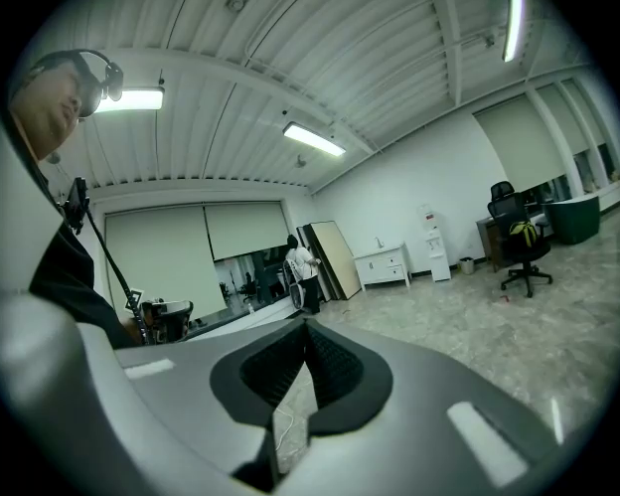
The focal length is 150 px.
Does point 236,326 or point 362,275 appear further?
point 362,275

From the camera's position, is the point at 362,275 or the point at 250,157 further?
the point at 362,275

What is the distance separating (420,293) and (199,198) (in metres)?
4.153

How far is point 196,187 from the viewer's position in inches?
84.71

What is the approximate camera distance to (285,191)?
11.750 feet

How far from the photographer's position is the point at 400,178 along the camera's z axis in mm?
2656

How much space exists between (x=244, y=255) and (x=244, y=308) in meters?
1.009

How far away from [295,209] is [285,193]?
471 millimetres

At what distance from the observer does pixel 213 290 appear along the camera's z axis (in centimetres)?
227.1

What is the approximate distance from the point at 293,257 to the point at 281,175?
72.60 inches

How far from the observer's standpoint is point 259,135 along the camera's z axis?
1817mm

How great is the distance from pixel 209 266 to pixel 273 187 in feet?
7.291

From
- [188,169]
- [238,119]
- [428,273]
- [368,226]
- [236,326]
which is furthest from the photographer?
[368,226]

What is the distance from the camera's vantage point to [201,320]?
206.9 cm

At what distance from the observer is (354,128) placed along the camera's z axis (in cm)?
217.6

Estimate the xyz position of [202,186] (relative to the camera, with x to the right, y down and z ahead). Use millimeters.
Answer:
(-1919, -1094, 2225)

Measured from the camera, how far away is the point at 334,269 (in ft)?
10.349

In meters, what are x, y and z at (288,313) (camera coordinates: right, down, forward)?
(-0.435, 1.345, 2.931)

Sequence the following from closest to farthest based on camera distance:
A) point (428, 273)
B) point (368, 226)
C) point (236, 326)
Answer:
point (236, 326) < point (428, 273) < point (368, 226)

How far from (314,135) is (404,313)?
2.652 meters

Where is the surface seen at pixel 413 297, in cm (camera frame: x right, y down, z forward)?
(164.1, 79.1, 206.0)

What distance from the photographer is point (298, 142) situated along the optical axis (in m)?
2.227

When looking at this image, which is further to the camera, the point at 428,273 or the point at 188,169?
the point at 428,273
